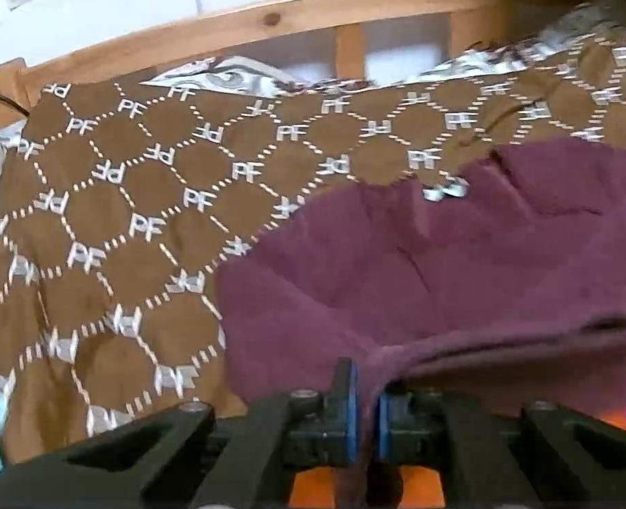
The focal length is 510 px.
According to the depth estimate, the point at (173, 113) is 0.578 metres from the camera.
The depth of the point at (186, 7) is 0.703 metres.
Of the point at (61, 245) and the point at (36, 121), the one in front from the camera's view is the point at (61, 245).
